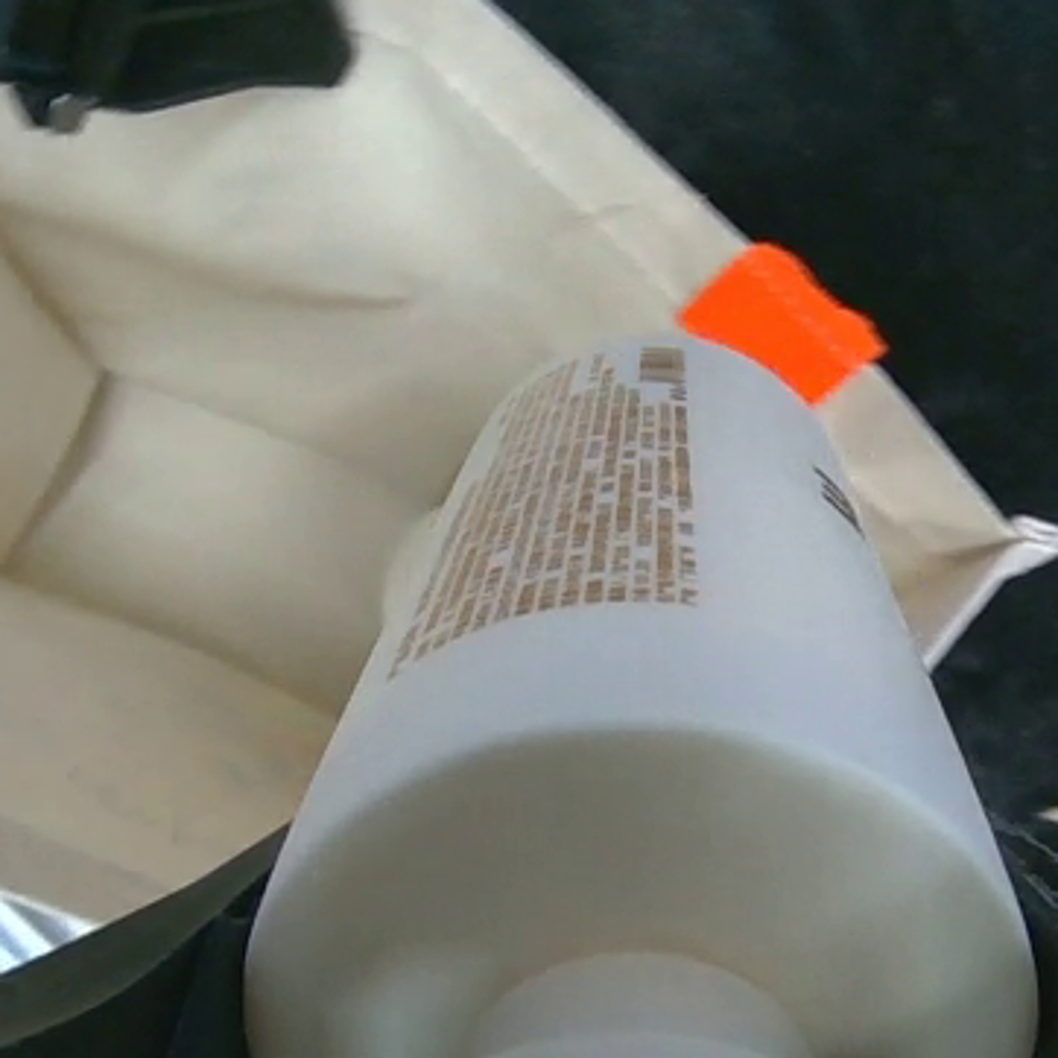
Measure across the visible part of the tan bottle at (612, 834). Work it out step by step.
Real size: about 5.6 cm
Edge pixels: (290, 834), (992, 834)
Size in the image = 992 - 290 = 702 px
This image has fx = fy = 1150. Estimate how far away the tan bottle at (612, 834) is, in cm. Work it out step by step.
Distance = focal length * real size / size in the image = 1150 * 5.6 / 702 = 9.2 cm
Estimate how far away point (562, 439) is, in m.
0.141
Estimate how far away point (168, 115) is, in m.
0.286
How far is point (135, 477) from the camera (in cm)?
45.8
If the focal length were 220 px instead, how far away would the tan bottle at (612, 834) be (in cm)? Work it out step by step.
Distance = focal length * real size / size in the image = 220 * 5.6 / 702 = 1.8 cm
